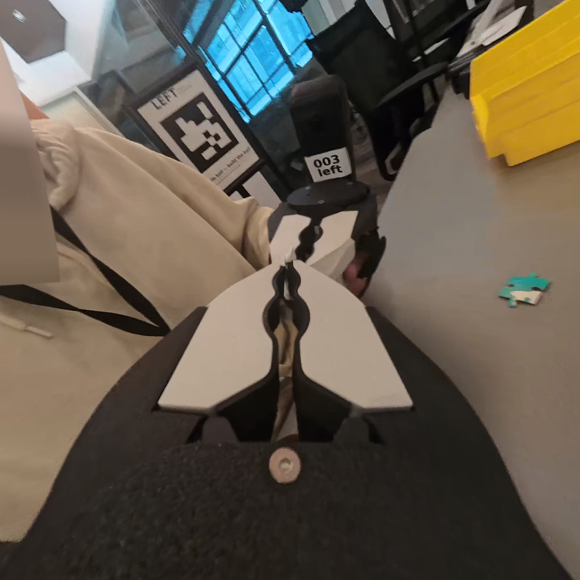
Please report the distance between the lens and the black lanyard located at (x=130, y=296). (in centimeters) Answer in JSON. -> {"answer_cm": 27.9}
Who is nearer to the camera, the point at (x=511, y=500) or the point at (x=72, y=307)? Answer in JSON. -> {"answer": "point at (x=511, y=500)"}
Guess how far the point at (x=179, y=37) is from the lens. (in centimeters) Answer in JSON. -> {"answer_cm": 126.9}
How far away from the viewer does the point at (x=263, y=78) sit, in centimeters? Answer in JSON. -> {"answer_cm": 424.6}
In this picture, how far from the camera is the point at (x=102, y=335), in centimeters? Answer in JSON. -> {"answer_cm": 26.2}
